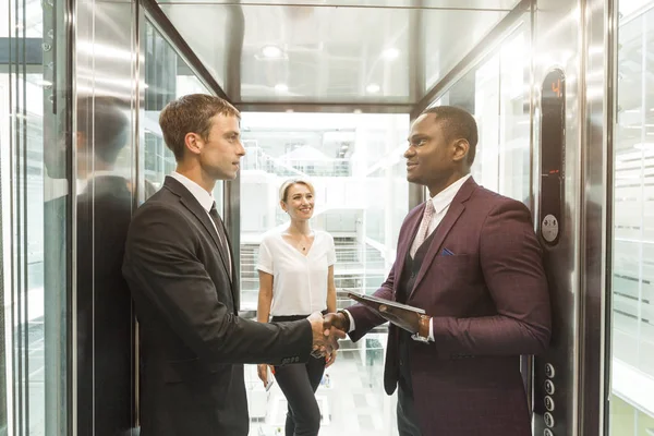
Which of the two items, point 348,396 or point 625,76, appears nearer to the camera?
point 625,76

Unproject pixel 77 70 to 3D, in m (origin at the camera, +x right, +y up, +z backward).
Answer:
(-0.66, 0.39, -1.16)

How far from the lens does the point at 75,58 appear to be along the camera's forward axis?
3.79ft

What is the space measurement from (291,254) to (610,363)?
164cm

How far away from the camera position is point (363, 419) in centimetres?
330

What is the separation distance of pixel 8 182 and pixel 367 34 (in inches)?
61.5

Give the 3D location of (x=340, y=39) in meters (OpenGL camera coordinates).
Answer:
(0.06, 0.84, -2.05)

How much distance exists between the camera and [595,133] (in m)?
1.25

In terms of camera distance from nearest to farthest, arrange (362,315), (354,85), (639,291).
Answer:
(639,291) < (362,315) < (354,85)

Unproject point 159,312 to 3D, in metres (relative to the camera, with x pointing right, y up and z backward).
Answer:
(-0.49, -0.28, -1.29)

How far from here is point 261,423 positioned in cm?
312

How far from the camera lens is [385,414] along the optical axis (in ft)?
11.0

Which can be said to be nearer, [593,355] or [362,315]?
[593,355]

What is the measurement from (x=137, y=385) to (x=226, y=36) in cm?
150

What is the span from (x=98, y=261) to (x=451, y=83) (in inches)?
80.2

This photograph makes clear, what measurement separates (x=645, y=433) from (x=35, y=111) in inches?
68.6

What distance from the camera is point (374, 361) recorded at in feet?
11.1

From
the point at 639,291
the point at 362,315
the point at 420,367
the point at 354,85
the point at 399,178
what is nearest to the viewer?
the point at 639,291

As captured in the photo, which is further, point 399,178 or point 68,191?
point 399,178

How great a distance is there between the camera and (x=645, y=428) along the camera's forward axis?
3.76 ft

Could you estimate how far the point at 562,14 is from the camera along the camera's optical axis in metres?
1.38

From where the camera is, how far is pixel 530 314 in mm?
1281

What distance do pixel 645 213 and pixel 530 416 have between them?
0.74 meters
